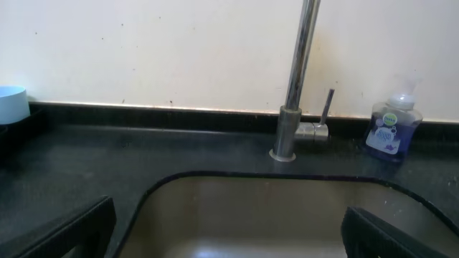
how far sideways is the tap @ <301, 72> from the tool tip
With respect to the gripper tips, the lateral displacement of the tap @ <301, 72> is 4.3 inches to the right.

How far must the end effector move forward until its tips are level with the tap @ <301, 72>?
Measured along the approach axis, the fingertips are short of the tap @ <301, 72> by 11.8 inches.

What forward distance along the gripper's axis separates the fingertips from the soap bottle @ <391, 129>?
In the gripper's forward direction, the gap from the tips to the soap bottle @ <391, 129> measures 12.4 inches.

What's the horizontal offset of the soap bottle @ <391, 129> from the tool tip in this view?
The arm's lateral step to align the jaws with the soap bottle @ <391, 129> is 11.6 inches to the right.

